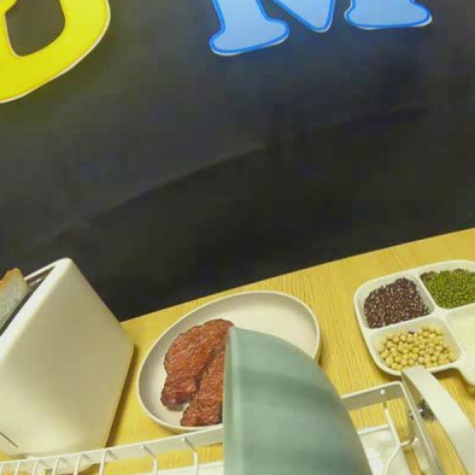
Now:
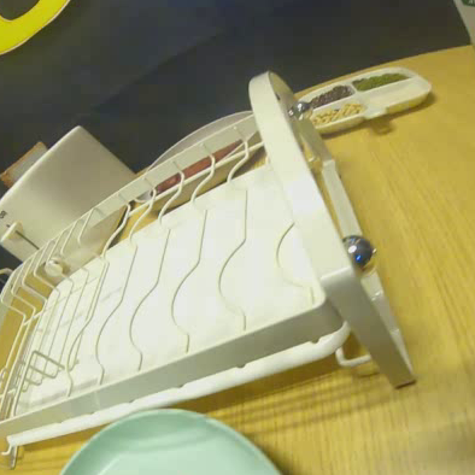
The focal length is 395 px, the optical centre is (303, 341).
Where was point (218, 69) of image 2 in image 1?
[248, 202]
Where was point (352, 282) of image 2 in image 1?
moved
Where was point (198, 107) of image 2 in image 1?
[216, 257]
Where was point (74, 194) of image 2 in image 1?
[61, 386]
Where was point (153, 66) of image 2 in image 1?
[171, 182]
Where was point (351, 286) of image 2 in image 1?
moved
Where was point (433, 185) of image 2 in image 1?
out of view
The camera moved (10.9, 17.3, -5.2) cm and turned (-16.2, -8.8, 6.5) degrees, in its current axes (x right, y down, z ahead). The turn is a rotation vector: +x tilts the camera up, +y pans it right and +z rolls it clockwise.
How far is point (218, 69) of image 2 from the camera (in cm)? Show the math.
Match in image 1: (248, 202)
Lens distortion: too large to triangulate
Estimated depth: about 51.3 cm
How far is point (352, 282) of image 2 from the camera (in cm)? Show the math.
Match in image 1: it moved, so can't triangulate
Estimated depth: about 11.6 cm
